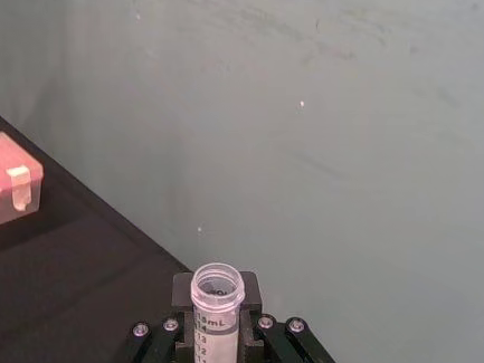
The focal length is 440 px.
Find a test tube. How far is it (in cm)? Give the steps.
Position in the image: (217, 285)
Edges: (195, 319), (238, 319)
Span in the image = 238 - 195 = 43 px
Actual span: about 1.4 cm
Depth = focal length * actual span / span in the image = 440 * 1.4 / 43 = 14.3 cm
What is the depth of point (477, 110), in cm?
53.7
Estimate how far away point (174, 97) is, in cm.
87.5
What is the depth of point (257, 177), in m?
0.79
